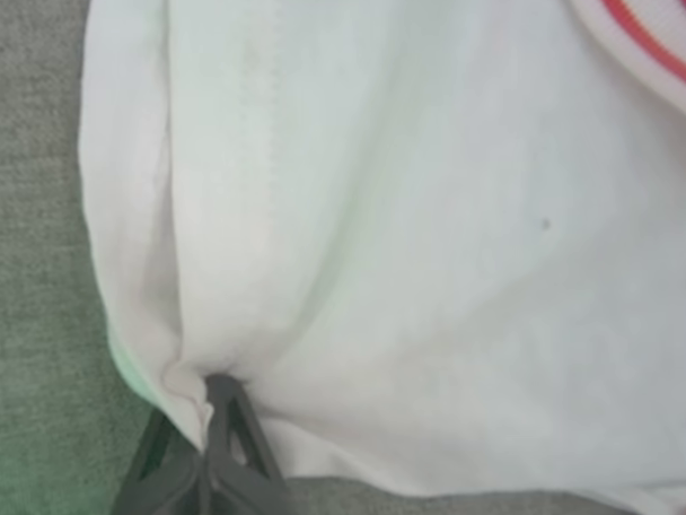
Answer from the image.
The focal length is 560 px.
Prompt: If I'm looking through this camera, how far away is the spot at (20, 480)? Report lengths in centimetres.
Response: About 7.3 centimetres.

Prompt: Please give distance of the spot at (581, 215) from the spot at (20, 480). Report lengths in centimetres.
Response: About 10.5 centimetres, straight-line.

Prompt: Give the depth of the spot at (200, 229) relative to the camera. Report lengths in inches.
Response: 3.3 inches, roughly.

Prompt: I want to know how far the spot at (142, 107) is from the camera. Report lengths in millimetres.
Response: 84 millimetres, roughly.

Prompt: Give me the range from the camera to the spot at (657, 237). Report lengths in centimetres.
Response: Depth: 11.5 centimetres.

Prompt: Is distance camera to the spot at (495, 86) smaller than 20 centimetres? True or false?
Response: True.

